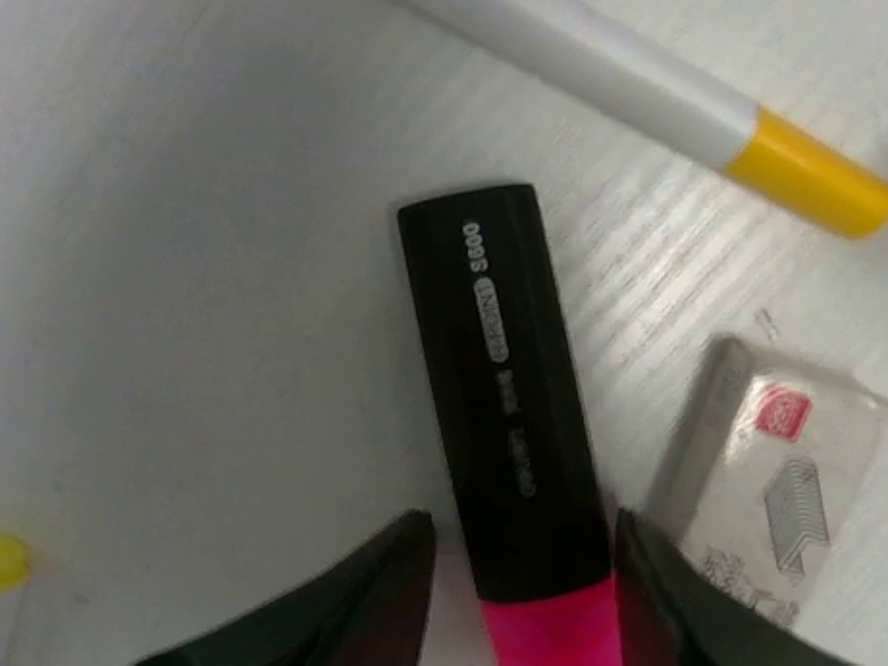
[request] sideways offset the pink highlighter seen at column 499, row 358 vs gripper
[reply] 0.3 cm to the left, approximately.
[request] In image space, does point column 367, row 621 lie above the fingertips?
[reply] No.
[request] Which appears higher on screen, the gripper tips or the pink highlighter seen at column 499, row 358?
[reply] The pink highlighter seen at column 499, row 358 is higher in the picture.
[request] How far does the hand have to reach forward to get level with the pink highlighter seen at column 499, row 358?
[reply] Still 1.1 cm.
